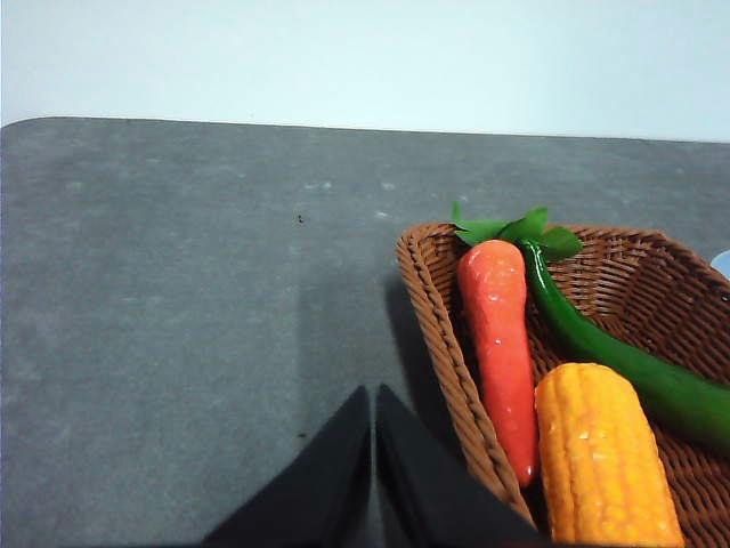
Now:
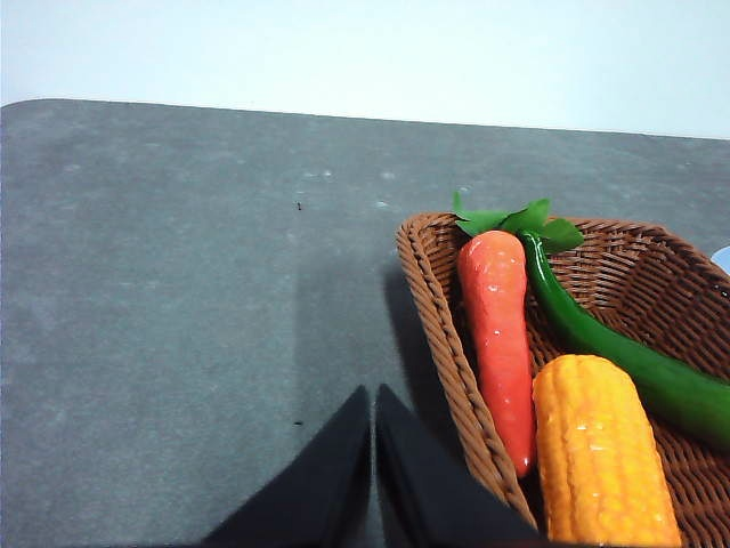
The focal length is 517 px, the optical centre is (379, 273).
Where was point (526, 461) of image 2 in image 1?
[529, 470]
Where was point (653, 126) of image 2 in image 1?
[651, 131]
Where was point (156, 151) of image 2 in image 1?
[158, 166]
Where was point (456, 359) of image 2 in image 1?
[457, 369]
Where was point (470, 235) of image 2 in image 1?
[469, 245]
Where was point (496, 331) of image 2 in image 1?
[497, 340]
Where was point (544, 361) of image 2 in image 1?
[546, 369]
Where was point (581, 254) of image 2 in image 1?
[580, 261]
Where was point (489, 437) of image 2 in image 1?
[491, 447]
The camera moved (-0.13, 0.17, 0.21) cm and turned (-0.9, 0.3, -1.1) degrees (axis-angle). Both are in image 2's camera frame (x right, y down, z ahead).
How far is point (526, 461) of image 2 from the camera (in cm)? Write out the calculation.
Same point in image 1: (529, 470)
Lens distortion: small
Corrected for the turn = (529, 470) rotated by (0.9, -0.3, 1.1) degrees = (521, 463)
Parallax in x = 521 - 526 = -5 px, too small to triangulate
Depth ≈ 22.8 cm
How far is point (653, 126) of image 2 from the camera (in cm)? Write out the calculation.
Same point in image 1: (651, 131)
Lens distortion: small
Corrected for the turn = (651, 131) rotated by (0.9, -0.3, 1.1) degrees = (651, 128)
Parallax in x = 651 - 653 = -2 px, too small to triangulate
Depth ≈ 80.7 cm
